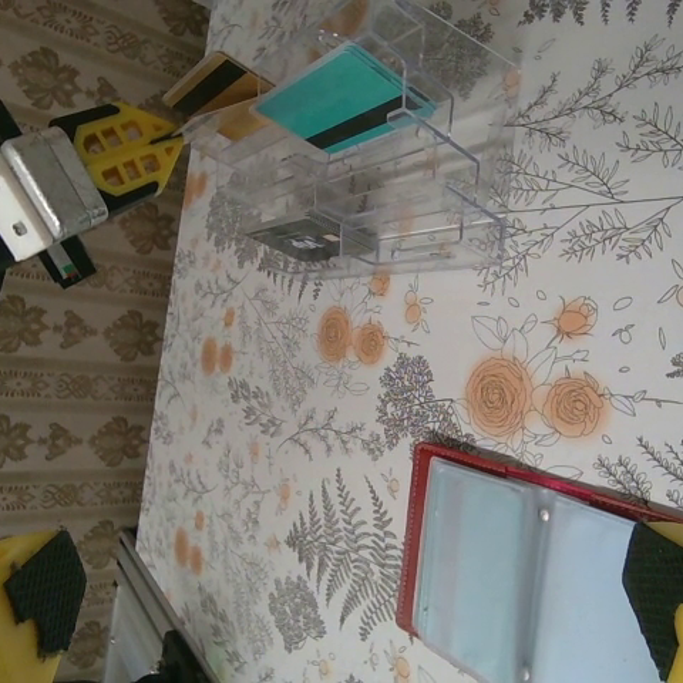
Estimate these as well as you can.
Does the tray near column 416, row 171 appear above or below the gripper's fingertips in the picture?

above

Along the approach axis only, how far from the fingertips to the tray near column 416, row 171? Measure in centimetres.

~28cm

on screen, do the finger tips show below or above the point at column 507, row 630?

above

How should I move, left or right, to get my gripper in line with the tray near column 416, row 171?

right

